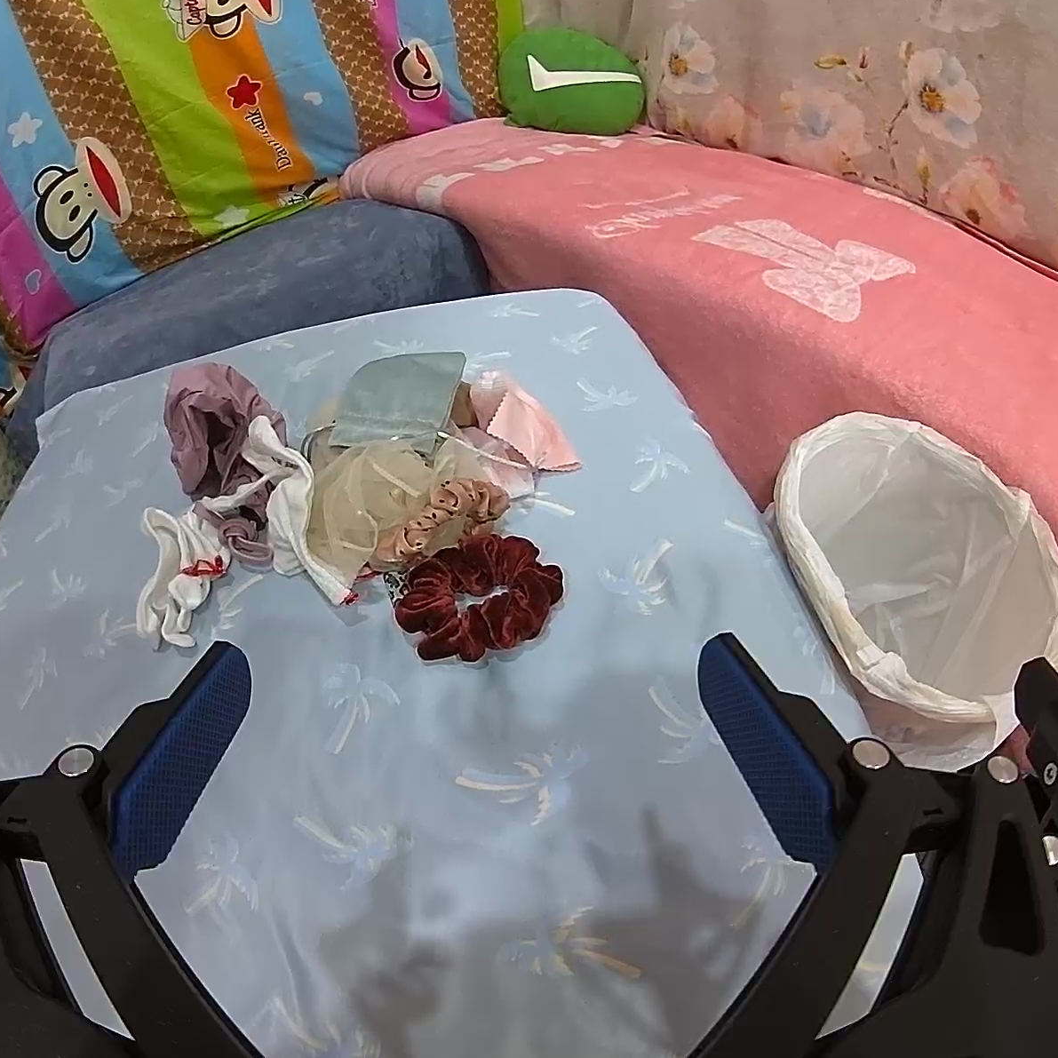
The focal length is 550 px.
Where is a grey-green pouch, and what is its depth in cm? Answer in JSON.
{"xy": [405, 405], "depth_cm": 34.6}
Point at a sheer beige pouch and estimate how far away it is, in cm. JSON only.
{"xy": [357, 503], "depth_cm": 27.9}
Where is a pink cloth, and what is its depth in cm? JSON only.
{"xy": [529, 436], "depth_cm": 35.3}
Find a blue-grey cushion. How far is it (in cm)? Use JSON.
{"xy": [285, 285], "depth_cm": 71.9}
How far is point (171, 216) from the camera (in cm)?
81.5
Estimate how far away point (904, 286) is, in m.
0.441
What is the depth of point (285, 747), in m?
0.242
